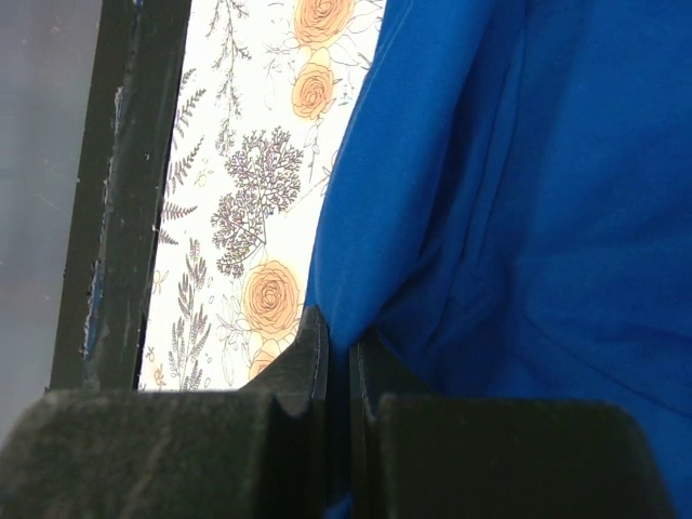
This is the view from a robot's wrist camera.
Query: 30 centimeters: is pixel column 623, row 360 farther than that from the camera? Answer yes or no.
Result: No.
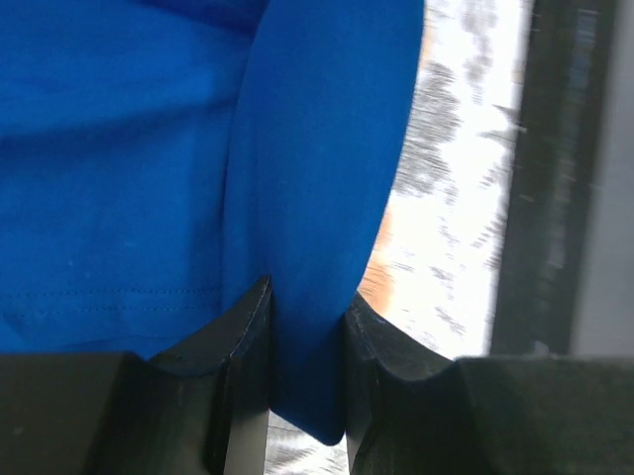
Query: 9 centimeters: is pixel column 48, row 270 farther than that from the camera? Answer yes or no.
Result: Yes.
